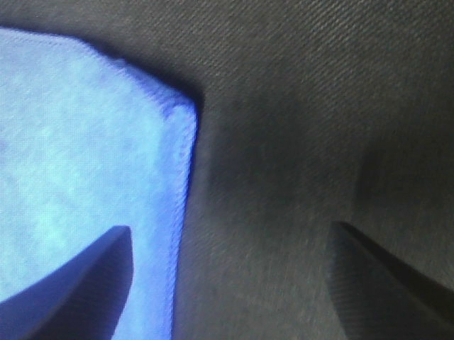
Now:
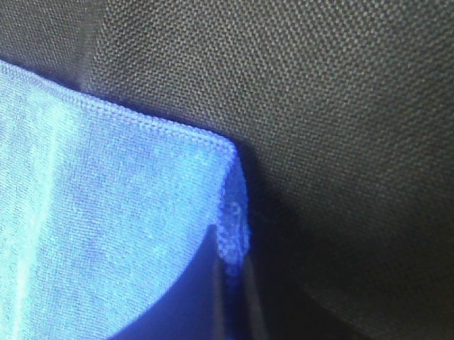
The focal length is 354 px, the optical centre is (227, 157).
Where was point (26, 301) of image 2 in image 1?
out of view
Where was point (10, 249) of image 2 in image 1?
out of view
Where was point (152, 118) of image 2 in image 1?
[3, 32]
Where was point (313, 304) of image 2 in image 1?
on the gripper
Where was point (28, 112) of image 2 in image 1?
out of view
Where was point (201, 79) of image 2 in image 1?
out of view
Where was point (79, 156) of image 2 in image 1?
out of view
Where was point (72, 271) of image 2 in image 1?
out of view
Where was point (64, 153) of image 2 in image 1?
out of view
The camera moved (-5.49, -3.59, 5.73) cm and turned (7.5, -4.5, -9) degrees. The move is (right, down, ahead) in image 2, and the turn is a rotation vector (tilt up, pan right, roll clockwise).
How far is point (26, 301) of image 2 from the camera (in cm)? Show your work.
Match in image 1: out of view, so can't triangulate
Depth by eye: about 14.3 cm
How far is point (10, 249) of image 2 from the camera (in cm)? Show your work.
Match in image 1: out of view, so can't triangulate
Depth by eye: about 14.7 cm
